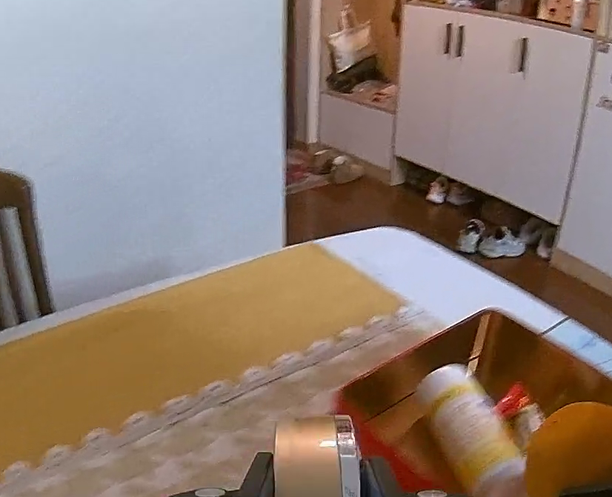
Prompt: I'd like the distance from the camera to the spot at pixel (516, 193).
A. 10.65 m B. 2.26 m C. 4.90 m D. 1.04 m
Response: B

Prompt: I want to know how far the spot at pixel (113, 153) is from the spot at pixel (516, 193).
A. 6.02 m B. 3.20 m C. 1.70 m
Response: C

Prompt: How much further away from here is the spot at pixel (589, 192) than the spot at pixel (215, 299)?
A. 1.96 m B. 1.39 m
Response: B

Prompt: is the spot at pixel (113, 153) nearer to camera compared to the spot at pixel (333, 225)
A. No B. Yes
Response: B

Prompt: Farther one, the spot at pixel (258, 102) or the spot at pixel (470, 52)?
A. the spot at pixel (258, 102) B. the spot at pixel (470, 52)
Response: B

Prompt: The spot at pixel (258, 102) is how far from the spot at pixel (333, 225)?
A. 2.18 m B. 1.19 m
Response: B

